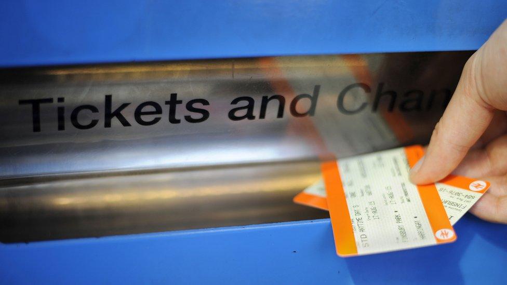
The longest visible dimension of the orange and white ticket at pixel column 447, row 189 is 9.2 centimeters.
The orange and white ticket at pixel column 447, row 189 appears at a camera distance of 32.3 centimeters.
